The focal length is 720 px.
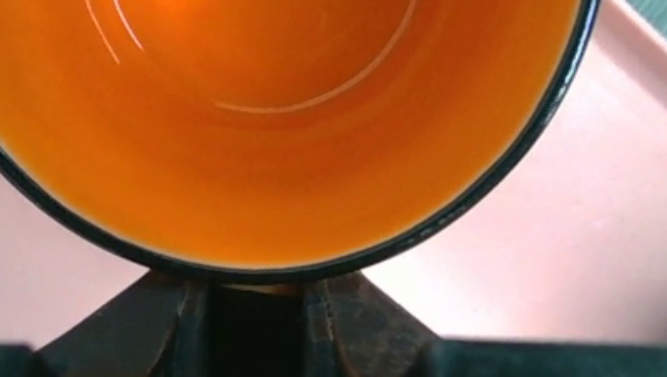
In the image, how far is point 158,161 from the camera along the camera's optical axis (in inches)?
4.56

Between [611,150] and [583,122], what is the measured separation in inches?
0.48

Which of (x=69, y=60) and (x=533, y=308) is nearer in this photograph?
(x=69, y=60)

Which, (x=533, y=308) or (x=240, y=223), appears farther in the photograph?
(x=533, y=308)

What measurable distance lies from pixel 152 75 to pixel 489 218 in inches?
4.35

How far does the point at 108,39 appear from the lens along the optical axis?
125mm

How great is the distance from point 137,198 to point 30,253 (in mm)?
94

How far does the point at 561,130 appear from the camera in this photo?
7.90 inches

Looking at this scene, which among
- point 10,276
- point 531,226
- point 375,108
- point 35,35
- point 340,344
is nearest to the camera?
point 340,344

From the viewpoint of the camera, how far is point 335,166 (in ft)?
0.393

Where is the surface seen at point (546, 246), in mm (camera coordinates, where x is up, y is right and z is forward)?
(-16, 59, 211)

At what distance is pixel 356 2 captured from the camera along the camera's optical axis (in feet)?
0.453

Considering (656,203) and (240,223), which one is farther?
(656,203)

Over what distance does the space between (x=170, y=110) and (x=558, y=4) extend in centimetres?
6.8

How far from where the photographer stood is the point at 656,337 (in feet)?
0.742

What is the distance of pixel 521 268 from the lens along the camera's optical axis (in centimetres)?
21.1

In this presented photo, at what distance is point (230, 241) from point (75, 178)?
0.95 inches

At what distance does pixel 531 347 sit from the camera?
3.6cm

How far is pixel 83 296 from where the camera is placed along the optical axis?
0.191m

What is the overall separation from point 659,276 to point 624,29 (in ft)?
0.244

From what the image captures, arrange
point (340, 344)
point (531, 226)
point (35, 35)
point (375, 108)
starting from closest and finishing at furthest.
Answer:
point (340, 344)
point (35, 35)
point (375, 108)
point (531, 226)

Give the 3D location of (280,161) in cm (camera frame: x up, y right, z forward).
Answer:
(0.5, -0.9, 12.4)

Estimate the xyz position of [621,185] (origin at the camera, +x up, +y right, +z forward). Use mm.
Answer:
(1, 80, 209)
